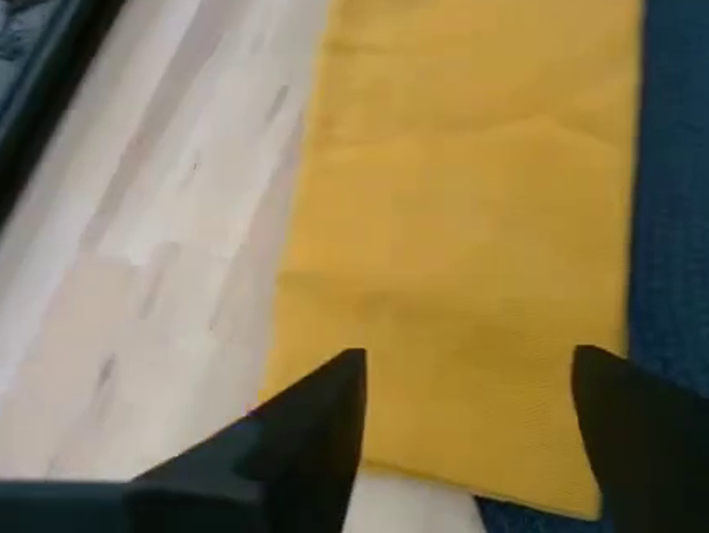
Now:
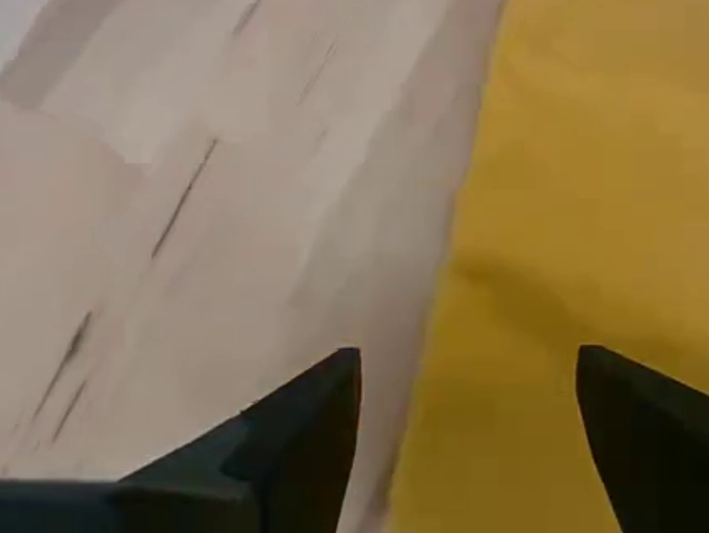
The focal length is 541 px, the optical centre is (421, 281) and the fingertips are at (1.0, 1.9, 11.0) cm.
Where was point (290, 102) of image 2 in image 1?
[209, 214]
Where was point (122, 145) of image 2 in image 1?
[130, 257]
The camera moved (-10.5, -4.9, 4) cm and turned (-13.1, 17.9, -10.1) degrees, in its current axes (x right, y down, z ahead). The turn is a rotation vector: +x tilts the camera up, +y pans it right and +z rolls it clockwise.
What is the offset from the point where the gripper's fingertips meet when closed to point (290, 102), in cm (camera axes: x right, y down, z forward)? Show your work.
Match in image 1: (209, 214)
Lens distortion: small
With the camera's turn undone = (209, 214) rotated by (13.1, -17.9, 10.1) degrees = (-15, -13)
Shift in x = -15 - 290 = -305 px
Pixels from centre = -15 - 421 = -436 px
Depth = (focal length * move right - pixels from centre * move ahead) / shift = (541 * (-10.5) - (-436) * 4) / (-305) = (-5680.5 - (-1744)) / (-305) = -3936.5 / (-305) = 12.9 cm
Right of the camera = (x - centre x) * depth / focal length = (290 - 421) * 12.9 / 541 = -3.1 cm
Down from the camera = (y - centre y) * depth / focal length = (102 - 281) * 12.9 / 541 = -4.3 cm
Offset = (right, down, depth) - fingertips = (-3.1, -4.3, 12.9) - (1.0, 1.9, 11.0) = (-4.1, -6.2, 1.9) cm
Between the fingers? no
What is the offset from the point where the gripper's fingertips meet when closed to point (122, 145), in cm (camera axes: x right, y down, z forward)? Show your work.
Match in image 1: (130, 257)
Lens distortion: small
With the camera's turn undone = (130, 257) rotated by (13.1, -17.9, 10.1) degrees = (-145, 16)
Shift in x = -145 - 122 = -267 px
Pixels from centre = -145 - 421 = -566 px
Depth = (focal length * move right - pixels from centre * move ahead) / shift = (541 * (-10.5) - (-566) * 4) / (-267) = (-5680.5 - (-2264)) / (-267) = -3416.5 / (-267) = 12.8 cm
Right of the camera ~ -7.2 cm
Down from the camera ~ -3.3 cm
Offset = (right, down, depth) - fingertips = (-7.2, -3.3, 12.8) - (1.0, 1.9, 11.0) = (-8.2, -5.2, 1.8) cm
Between the fingers? no
